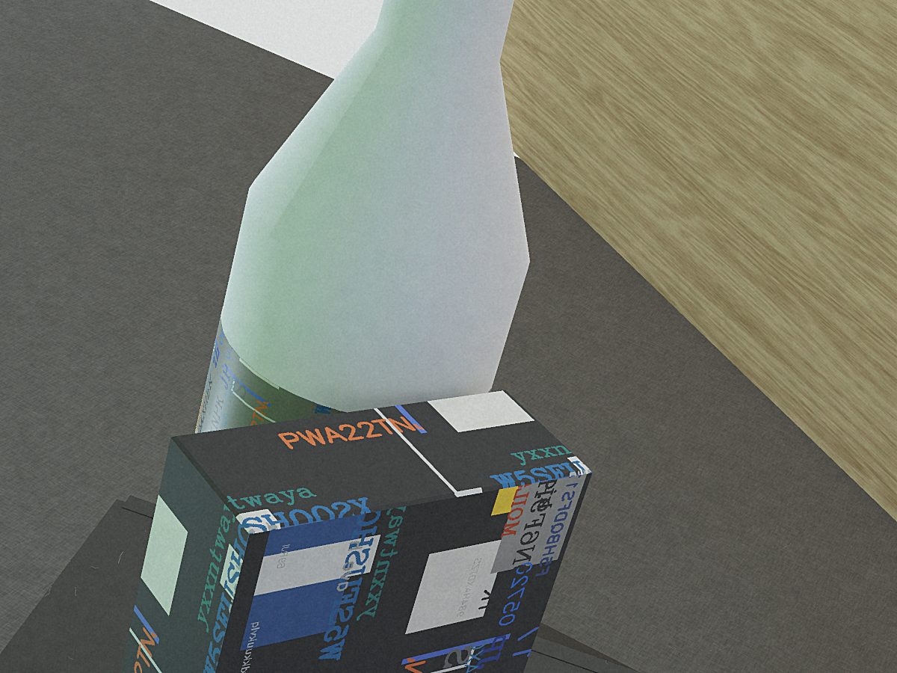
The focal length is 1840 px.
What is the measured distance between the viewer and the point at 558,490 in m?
0.45

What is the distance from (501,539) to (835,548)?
3446 mm

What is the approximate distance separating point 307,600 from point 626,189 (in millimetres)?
4390

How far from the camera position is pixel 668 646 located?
3.34 m

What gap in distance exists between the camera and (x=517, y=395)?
13.133 ft

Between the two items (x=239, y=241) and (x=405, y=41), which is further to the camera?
(x=239, y=241)

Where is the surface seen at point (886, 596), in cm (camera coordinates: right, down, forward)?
(87.2, 51.8, 366.9)

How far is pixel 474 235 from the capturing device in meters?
0.46

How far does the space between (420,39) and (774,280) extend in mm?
3896

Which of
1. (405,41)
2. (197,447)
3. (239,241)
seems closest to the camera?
(197,447)

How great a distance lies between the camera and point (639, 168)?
4707 millimetres

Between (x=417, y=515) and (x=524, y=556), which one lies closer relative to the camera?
(x=417, y=515)

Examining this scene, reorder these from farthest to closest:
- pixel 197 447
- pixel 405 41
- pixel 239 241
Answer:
pixel 239 241 > pixel 405 41 > pixel 197 447

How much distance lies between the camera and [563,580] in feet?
11.27

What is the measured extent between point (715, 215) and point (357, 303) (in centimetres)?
405.8

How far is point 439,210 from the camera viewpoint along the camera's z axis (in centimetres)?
45.0

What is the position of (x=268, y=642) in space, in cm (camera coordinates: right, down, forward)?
(-4.1, 6.9, 41.6)

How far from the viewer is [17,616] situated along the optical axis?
9.709 ft

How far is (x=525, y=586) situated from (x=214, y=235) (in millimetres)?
3892

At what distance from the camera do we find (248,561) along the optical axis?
398 mm

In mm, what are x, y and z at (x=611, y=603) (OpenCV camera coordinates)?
(303, 494, 3410)
